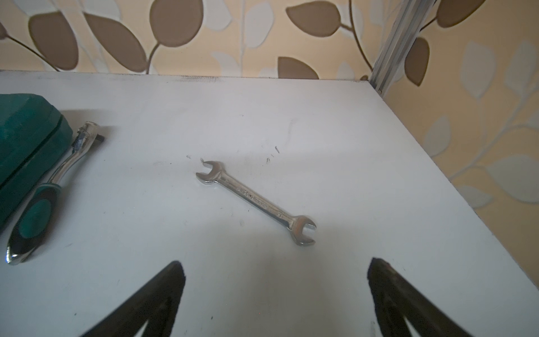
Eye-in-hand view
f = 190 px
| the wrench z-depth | 18.5 cm |
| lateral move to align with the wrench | right by 2.3 cm |
